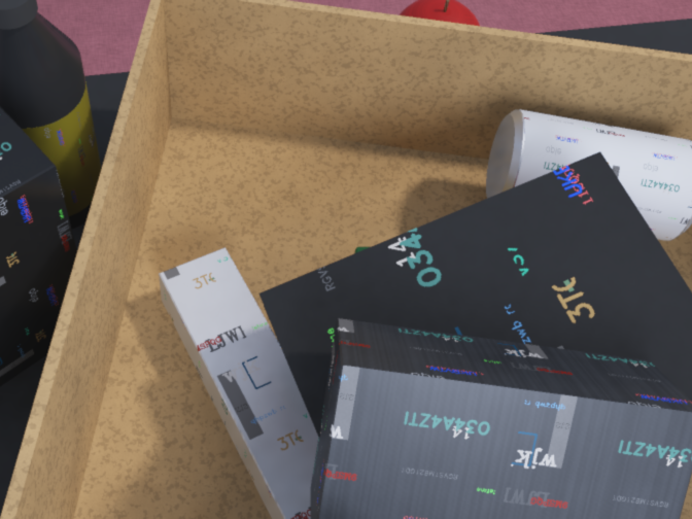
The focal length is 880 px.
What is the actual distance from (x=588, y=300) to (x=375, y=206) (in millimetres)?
205

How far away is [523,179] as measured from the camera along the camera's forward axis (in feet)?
1.77

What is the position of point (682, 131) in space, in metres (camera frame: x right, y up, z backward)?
(0.229, 0.088, -0.611)

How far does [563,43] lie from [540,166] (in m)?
0.08

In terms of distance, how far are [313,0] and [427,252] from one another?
5.479ft

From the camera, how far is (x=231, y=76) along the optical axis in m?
0.60

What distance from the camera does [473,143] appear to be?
2.086 feet

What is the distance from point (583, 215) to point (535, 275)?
0.04 meters

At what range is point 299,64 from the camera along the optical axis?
22.90 inches

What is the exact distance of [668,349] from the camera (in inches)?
17.07

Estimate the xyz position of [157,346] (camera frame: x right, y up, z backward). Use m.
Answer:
(-0.117, -0.054, -0.535)

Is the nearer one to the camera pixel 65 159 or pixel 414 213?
pixel 65 159

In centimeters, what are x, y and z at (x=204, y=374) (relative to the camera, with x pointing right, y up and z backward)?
(-8.3, -6.7, -51.1)

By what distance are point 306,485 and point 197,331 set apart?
0.11 meters

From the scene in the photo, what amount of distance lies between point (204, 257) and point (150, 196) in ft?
0.27

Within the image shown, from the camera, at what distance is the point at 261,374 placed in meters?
0.50

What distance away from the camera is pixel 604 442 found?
0.37 metres

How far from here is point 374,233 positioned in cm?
60.1

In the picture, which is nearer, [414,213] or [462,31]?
[462,31]

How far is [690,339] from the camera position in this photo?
0.43m
